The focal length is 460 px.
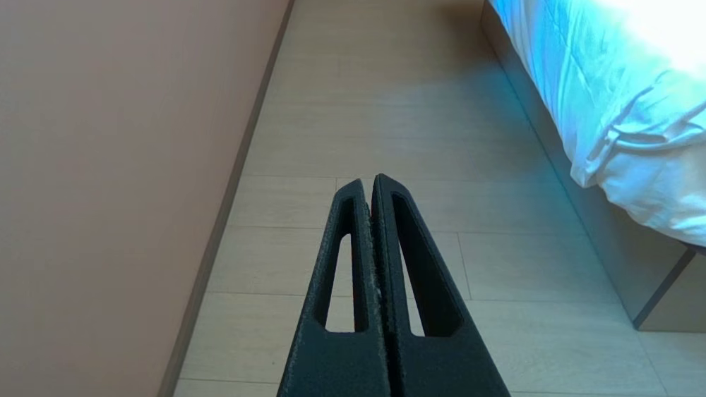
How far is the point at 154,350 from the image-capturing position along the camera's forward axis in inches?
28.95

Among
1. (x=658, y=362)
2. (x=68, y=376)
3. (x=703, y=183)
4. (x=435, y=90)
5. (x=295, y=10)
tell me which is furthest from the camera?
(x=295, y=10)

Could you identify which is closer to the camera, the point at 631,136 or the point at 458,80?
the point at 631,136

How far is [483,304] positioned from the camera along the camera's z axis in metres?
0.958

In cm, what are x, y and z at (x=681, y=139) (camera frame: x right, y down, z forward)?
(40.9, -7.3, 59.3)

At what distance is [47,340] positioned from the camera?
468 mm

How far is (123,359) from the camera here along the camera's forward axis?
0.630m

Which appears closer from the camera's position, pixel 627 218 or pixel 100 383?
pixel 100 383

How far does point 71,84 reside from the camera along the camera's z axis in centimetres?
51.2

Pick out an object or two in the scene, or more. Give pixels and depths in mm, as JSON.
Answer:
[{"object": "floor", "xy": [370, 96], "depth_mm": 1592}]

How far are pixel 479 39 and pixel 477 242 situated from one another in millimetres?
1163

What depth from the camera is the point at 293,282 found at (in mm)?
991

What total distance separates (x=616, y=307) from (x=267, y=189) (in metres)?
0.845

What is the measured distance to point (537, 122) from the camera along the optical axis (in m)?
1.409

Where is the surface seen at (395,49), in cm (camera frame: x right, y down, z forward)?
(16.9, -59.8, 187.3)

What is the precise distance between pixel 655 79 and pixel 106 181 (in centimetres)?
72.3

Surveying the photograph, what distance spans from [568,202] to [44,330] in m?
1.142

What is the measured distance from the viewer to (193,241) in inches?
36.12
